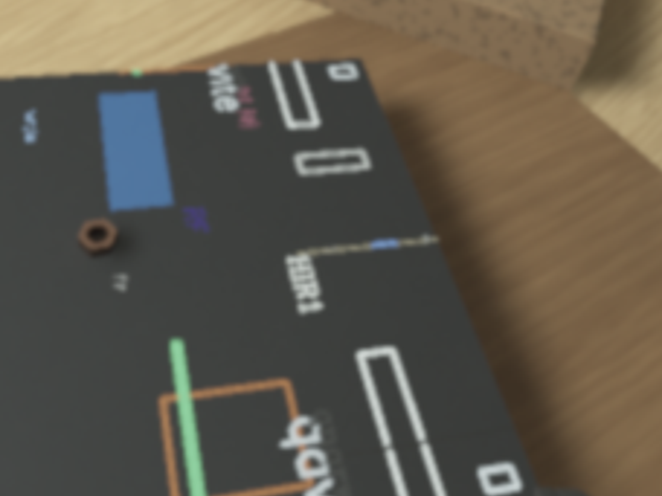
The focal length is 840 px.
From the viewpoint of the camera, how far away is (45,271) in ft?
0.774

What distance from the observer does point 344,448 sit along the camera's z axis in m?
0.222

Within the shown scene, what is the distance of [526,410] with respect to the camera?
26.7 cm

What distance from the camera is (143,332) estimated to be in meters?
0.231

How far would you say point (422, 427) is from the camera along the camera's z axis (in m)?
0.230

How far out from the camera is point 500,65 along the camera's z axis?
36.1 centimetres

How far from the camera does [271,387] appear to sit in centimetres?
22.8

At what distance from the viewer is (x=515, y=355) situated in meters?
0.278

